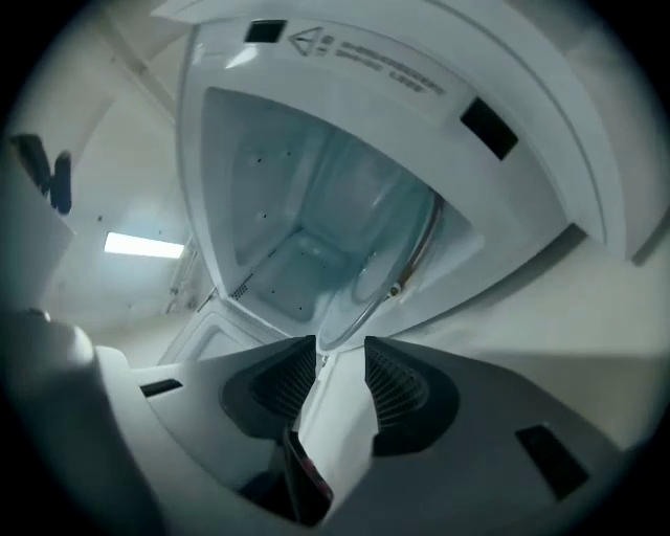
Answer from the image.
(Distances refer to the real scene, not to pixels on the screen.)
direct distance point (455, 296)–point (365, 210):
29 cm
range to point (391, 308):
11 cm
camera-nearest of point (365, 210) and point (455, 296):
Point (455, 296)
